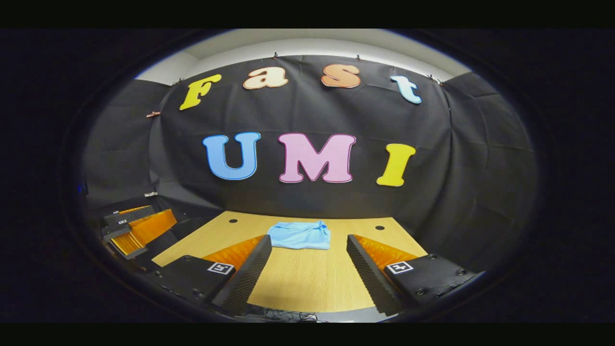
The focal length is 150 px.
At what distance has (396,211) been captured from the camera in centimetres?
82.9

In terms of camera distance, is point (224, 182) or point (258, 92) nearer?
point (258, 92)

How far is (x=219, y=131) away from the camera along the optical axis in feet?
2.148

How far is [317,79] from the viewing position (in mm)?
513

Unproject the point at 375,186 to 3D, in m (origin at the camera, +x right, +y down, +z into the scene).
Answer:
(0.379, 0.014, 0.754)

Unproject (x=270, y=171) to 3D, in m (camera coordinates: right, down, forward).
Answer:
(-0.197, -0.076, 0.748)

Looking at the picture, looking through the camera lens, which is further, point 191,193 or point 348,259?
point 191,193

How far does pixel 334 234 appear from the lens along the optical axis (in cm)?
72.4

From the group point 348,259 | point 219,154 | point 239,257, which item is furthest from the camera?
point 219,154

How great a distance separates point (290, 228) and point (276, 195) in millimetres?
230

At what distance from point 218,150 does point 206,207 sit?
502mm

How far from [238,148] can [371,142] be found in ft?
2.274

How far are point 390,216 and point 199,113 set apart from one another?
1.455 meters

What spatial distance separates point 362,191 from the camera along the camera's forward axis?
0.771 m

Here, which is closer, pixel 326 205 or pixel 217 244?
pixel 217 244

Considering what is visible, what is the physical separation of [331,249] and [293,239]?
20.0 cm

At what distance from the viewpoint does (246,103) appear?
1.973 ft

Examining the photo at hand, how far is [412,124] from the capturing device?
1.825 ft

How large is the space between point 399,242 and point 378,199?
1.089ft

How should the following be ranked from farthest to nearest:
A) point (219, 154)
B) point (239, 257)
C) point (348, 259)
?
point (219, 154), point (348, 259), point (239, 257)

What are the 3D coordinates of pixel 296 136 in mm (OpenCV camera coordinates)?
(-54, -257, 648)

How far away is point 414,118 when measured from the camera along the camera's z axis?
0.535 m

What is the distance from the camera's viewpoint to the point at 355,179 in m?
0.739
